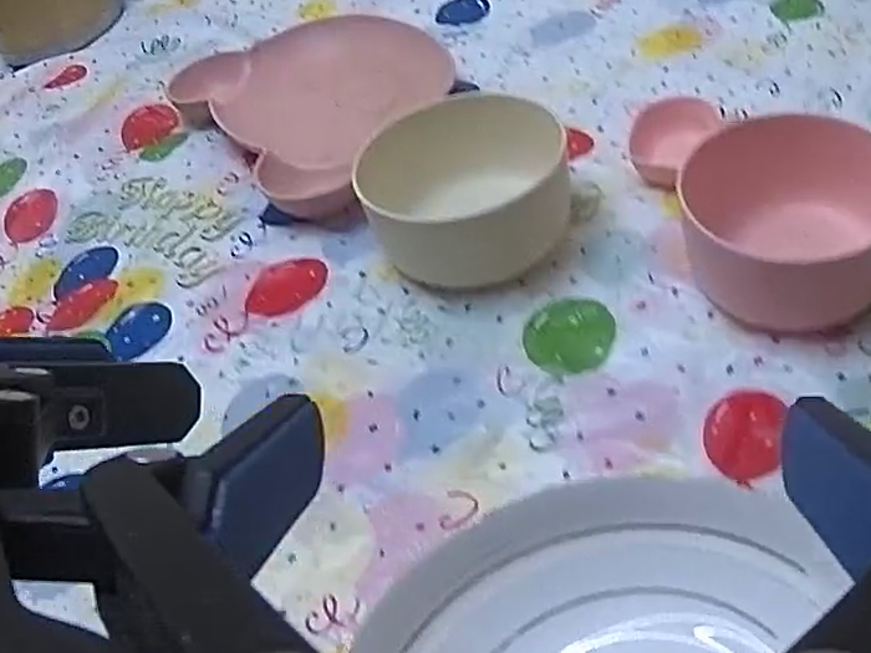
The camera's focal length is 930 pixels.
Estimate the cream bowl's real width, not how big it looks in the image. Answer in centimeters. Roughly is fine. Don't use digits.
Eleven centimetres.

what is distance between the cream bowl near (x=502, y=219) and the white plate near (x=585, y=574)
Answer in centimeters. Roughly is fine. Don't use digits.
Eighteen centimetres.

Give me the range from the camera to the cream bowl. Answer in centimeters. Roughly is fine. Don't use digits.
Forty-four centimetres.

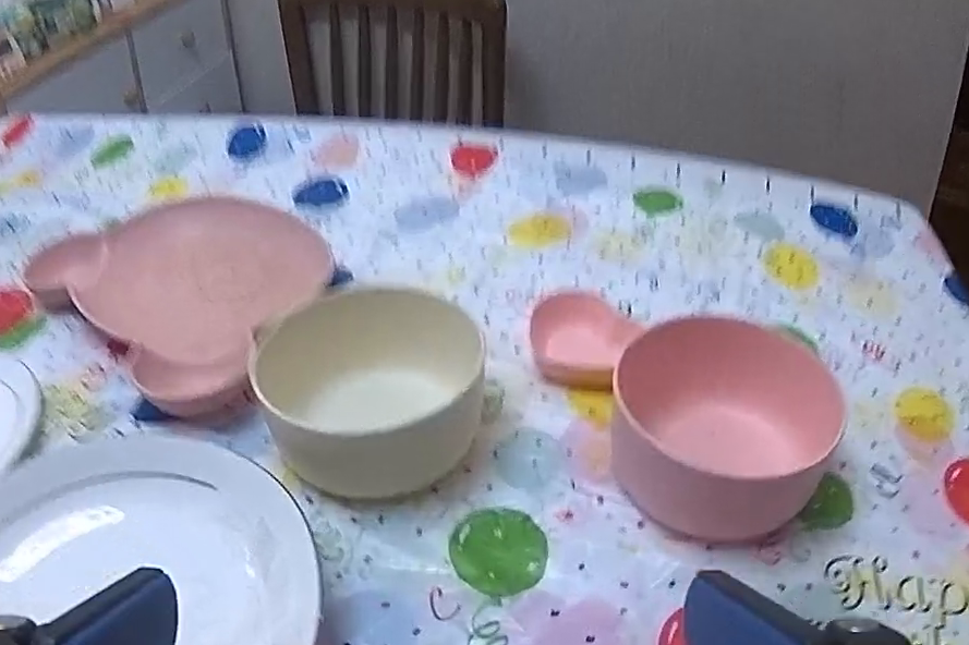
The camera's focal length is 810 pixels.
what is distance between the cream bowl near (x=370, y=379) and the pink divided plate near (x=181, y=281)
Answer in centimeters. Roughly is fine. Don't use digits.
Nineteen centimetres.

Give me the range from the camera to the pink divided plate near (x=181, y=281). Answer in centimeters. Roughly is fine. Don't use digits.
Fifty-four centimetres.

